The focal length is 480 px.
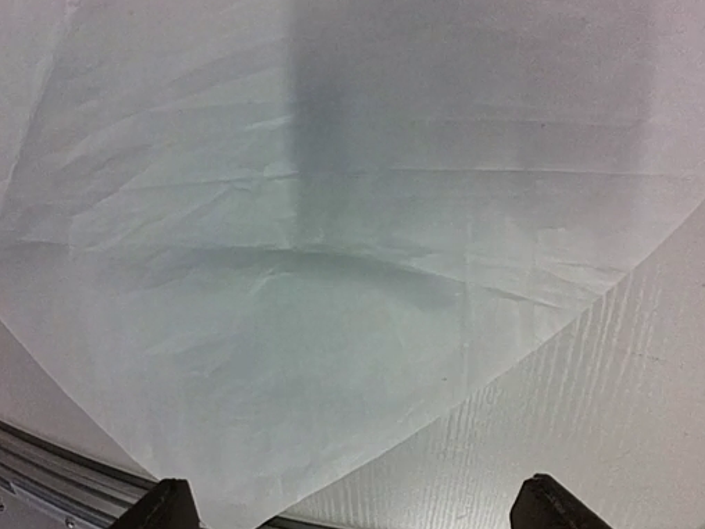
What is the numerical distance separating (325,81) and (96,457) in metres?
0.312

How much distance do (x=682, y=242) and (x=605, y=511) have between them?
15.5 cm

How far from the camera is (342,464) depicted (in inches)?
9.47

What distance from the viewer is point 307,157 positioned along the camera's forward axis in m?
0.184

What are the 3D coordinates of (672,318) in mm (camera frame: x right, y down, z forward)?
(134, 23, 170)

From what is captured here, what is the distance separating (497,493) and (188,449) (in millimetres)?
183

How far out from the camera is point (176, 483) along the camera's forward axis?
0.092 meters

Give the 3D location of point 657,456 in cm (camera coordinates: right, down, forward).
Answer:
(15.3, 9.6, 19.4)

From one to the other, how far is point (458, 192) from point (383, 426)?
0.391ft

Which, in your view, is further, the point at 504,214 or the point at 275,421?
the point at 275,421

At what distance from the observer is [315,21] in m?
0.164

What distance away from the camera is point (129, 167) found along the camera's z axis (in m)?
0.206

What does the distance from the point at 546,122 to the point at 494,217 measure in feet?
0.133

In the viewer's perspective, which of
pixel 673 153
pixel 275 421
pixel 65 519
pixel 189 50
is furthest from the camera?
pixel 65 519

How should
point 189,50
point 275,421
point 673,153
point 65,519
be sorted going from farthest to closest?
1. point 65,519
2. point 275,421
3. point 189,50
4. point 673,153

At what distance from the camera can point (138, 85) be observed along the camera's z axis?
19.0 cm

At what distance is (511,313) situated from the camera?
0.614 feet

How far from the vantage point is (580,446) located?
0.663 feet

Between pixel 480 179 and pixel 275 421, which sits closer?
pixel 480 179

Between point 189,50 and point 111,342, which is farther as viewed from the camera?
point 111,342

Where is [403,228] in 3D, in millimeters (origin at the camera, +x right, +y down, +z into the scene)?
(20, -14, 185)

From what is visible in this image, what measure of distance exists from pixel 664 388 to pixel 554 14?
0.541ft

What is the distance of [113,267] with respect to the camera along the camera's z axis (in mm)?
230
